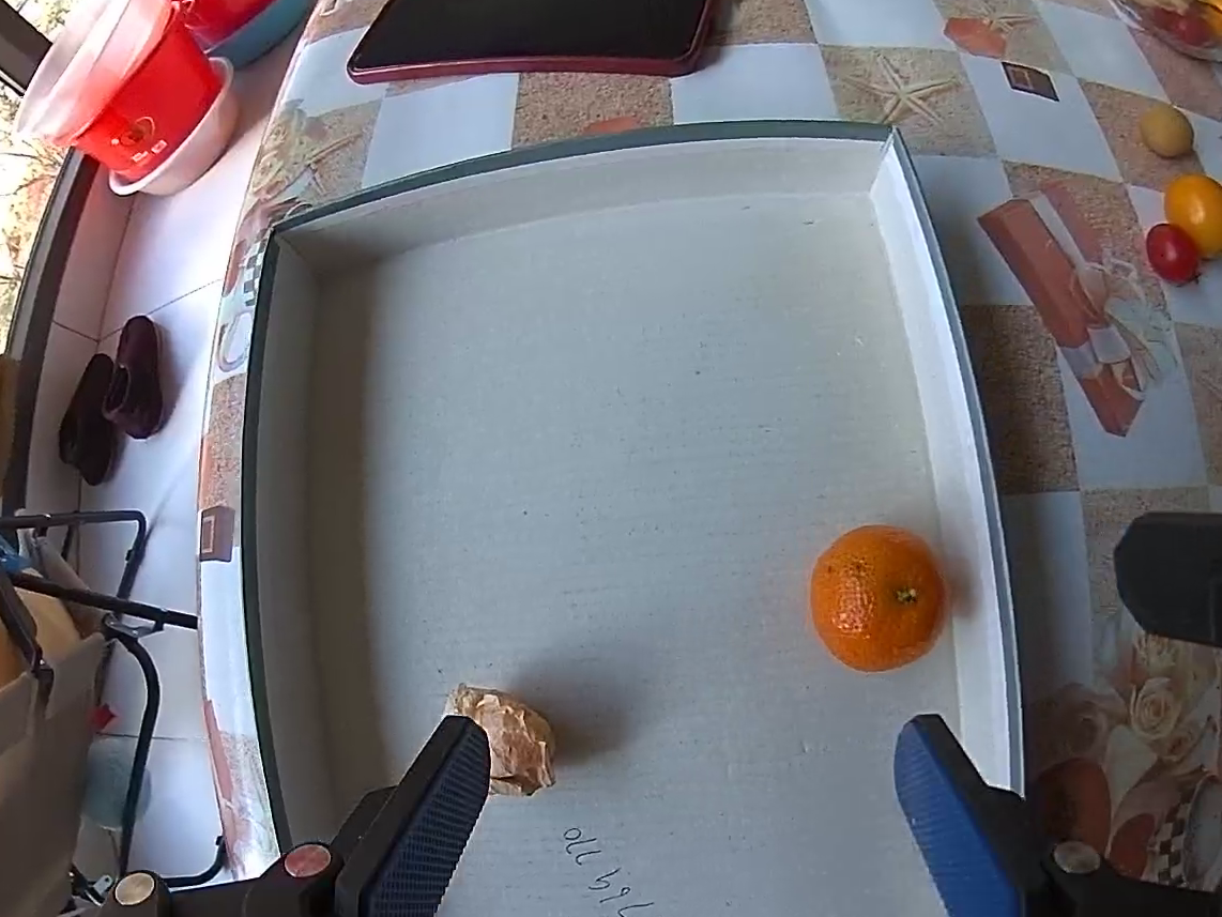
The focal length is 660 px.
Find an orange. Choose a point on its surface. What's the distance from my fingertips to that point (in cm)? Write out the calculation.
Where the fingertips would meet: at (689, 727), depth ≈ 13.1 cm
Orange: at (879, 596), depth ≈ 15.1 cm
Ahead = object depth - fingertip depth = 15.1 - 13.1 = 2.0 cm
Right of the fingertips ≈ 4.5 cm
Down from the fingertips ≈ -2.5 cm
Straight-line distance = √(ahead² + right² + down²) = √(2.0² + 4.5² + (-2.5)²) = 5.5 cm
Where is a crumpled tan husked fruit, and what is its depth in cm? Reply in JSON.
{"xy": [513, 740], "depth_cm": 15.4}
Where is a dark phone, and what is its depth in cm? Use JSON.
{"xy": [536, 25], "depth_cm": 19.8}
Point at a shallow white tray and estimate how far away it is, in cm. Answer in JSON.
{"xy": [932, 274], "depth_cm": 15.9}
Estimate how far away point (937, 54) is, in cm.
19.8
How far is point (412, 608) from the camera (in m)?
0.18
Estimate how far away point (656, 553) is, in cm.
18.1
